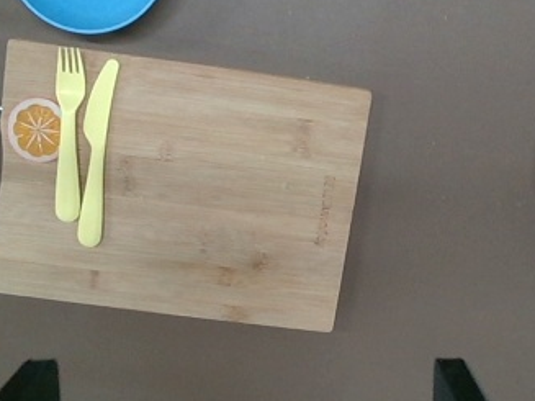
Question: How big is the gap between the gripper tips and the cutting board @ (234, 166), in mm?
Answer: 428

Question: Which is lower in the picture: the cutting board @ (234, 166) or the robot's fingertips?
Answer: the robot's fingertips

